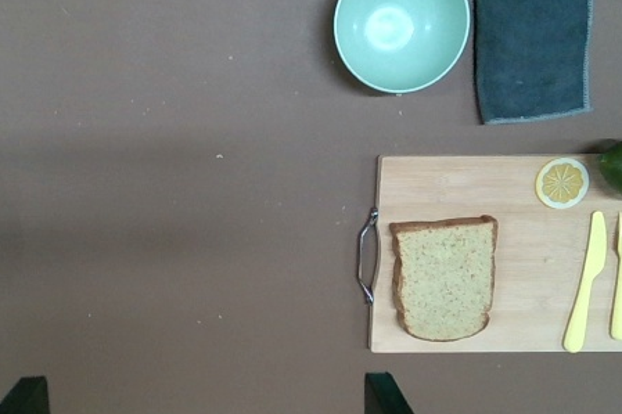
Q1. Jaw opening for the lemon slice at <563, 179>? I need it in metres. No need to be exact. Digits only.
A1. 0.06

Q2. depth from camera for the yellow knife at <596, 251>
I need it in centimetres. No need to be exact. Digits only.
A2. 61

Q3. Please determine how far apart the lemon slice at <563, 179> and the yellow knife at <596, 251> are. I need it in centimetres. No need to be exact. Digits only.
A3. 10

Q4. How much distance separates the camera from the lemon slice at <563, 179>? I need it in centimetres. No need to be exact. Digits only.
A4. 59

